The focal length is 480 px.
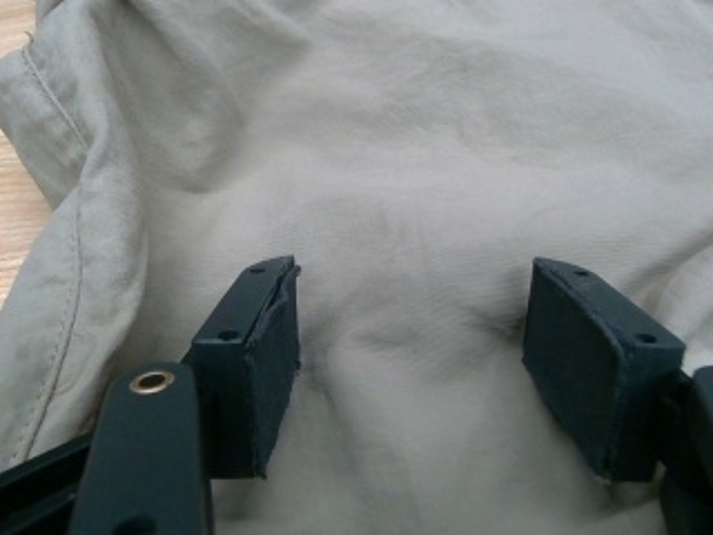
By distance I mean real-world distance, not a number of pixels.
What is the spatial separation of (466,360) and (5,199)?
0.133 metres

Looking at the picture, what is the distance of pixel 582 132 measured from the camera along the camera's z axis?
0.132 m

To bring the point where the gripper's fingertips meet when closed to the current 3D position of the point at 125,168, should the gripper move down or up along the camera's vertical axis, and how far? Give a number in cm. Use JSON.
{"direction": "up", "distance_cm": 2.5}

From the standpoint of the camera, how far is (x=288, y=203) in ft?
0.377

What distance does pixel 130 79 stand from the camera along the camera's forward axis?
0.121 m

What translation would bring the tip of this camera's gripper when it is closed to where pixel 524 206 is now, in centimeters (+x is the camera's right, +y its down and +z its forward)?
(2.8, -2.1, 0.3)

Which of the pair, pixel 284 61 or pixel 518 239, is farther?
pixel 284 61

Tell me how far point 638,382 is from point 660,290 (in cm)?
4.6

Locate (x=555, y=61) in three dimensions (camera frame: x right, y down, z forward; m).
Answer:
(0.060, -0.062, 0.144)

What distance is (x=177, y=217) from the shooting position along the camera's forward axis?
0.116 m

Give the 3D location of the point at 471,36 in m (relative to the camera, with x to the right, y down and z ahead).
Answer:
(0.036, -0.071, 0.148)

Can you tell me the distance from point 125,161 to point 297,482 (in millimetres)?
68

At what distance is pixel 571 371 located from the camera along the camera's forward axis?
0.263ft

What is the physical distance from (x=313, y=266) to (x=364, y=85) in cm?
6.4

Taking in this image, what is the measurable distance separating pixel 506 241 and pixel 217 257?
6.4 cm

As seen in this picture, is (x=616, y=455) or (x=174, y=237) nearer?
(x=616, y=455)

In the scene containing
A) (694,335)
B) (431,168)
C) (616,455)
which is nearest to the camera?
(616,455)

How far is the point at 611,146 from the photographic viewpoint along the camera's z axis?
130 mm

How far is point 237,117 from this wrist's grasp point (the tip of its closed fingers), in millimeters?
69

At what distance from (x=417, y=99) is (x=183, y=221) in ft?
0.240

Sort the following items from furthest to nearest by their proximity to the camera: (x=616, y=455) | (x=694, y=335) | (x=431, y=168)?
(x=431, y=168)
(x=694, y=335)
(x=616, y=455)

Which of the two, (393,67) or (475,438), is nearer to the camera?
(475,438)

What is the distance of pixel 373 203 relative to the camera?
0.114 metres

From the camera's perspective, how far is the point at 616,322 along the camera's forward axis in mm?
72

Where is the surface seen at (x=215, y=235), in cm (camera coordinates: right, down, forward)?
(-3.2, -0.7, 11.1)

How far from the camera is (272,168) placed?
126 millimetres

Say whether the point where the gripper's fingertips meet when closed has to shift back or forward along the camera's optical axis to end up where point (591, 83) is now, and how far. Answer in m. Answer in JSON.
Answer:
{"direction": "forward", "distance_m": 0.027}
